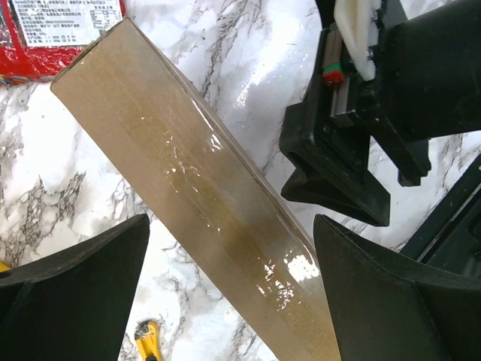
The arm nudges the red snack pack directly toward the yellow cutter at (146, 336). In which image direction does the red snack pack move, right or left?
right
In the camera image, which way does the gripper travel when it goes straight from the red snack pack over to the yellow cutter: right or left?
right
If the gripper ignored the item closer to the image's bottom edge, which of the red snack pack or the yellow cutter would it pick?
the red snack pack
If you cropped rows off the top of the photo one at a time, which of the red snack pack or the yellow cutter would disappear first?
the red snack pack
